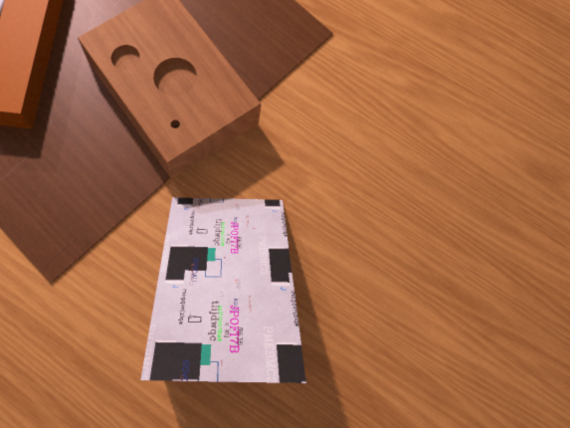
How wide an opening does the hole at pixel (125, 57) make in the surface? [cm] 2
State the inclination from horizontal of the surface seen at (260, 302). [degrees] 38
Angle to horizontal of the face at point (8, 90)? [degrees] 0
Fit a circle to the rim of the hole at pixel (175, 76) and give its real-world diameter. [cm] 3
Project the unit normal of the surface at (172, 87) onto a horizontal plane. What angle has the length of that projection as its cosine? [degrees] 90
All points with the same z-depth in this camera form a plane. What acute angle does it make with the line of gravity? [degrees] 72
